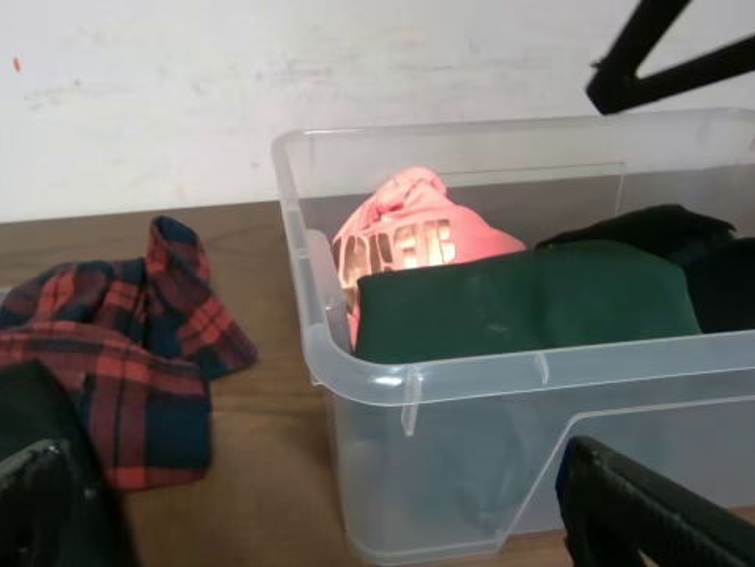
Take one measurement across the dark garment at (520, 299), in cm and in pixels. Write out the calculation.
Physical span ≈ 17.0 cm
Edge pixels: (361, 315), (684, 284)
Apparent span = √((684 − 361)² + (315 − 284)²) = 324 px
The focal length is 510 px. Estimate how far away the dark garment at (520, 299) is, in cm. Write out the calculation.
Distance from the camera = focal length × physical span ÷ apparent span = 510 × 17.0 ÷ 324 = 26.8 cm
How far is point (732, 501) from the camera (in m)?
0.259
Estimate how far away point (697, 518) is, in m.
0.064
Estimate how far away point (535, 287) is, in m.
0.286
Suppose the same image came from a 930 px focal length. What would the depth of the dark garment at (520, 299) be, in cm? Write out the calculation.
Distance from the camera = focal length × physical span ÷ apparent span = 930 × 17.0 ÷ 324 = 48.8 cm
